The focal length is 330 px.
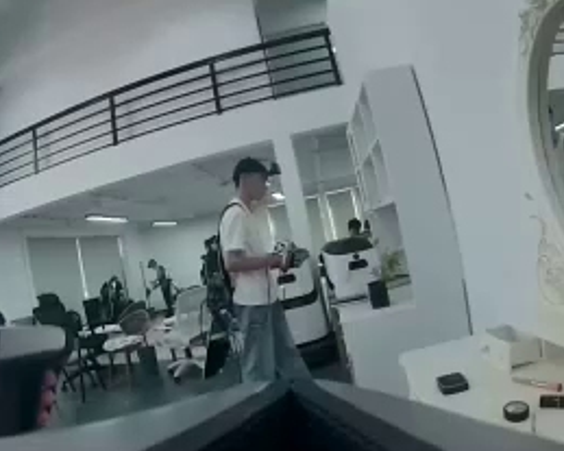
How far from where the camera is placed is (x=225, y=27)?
3.636 metres

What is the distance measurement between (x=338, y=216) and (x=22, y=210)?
471.9cm

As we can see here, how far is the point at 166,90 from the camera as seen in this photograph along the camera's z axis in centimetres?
372.6

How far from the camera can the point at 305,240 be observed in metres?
3.382

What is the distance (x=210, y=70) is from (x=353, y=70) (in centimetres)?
179.6

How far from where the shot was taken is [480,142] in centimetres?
93.8

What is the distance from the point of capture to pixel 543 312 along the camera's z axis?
0.722 m

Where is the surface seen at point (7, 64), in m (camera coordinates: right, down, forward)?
(-4.422, -2.542, 4.087)

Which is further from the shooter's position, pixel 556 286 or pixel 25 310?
pixel 25 310

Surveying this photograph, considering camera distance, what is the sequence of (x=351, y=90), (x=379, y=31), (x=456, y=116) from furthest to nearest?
(x=351, y=90)
(x=379, y=31)
(x=456, y=116)

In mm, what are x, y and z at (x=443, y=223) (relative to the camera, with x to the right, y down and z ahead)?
(718, -7, 1369)

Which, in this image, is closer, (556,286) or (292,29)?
(556,286)

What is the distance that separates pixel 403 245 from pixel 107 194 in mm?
4184

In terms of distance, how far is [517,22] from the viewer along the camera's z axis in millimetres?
569

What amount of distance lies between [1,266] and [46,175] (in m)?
2.004

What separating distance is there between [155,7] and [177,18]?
0.399 m

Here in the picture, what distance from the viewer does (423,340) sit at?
137.6cm

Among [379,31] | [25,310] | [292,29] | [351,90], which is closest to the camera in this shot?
[379,31]

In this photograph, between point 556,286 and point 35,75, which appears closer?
point 556,286

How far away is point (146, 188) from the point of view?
435.2 cm

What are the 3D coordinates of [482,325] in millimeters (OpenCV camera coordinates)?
(839, 428, 1220)

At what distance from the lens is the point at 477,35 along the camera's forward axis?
0.758 m

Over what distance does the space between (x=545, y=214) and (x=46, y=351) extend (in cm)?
93.2
